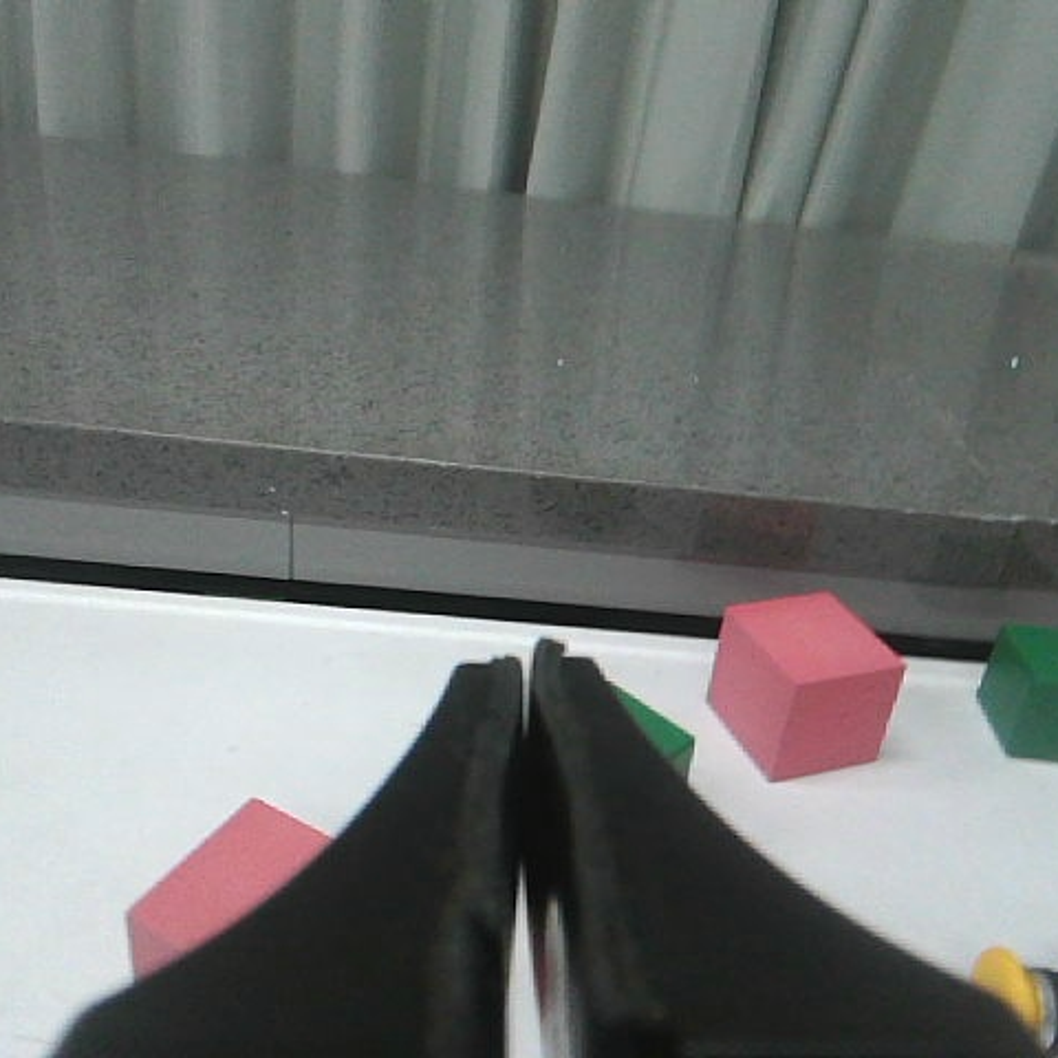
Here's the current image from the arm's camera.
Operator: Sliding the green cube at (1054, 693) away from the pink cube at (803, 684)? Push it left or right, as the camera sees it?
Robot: Right
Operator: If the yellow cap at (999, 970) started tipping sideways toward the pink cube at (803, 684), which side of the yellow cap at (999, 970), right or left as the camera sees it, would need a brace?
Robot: Left
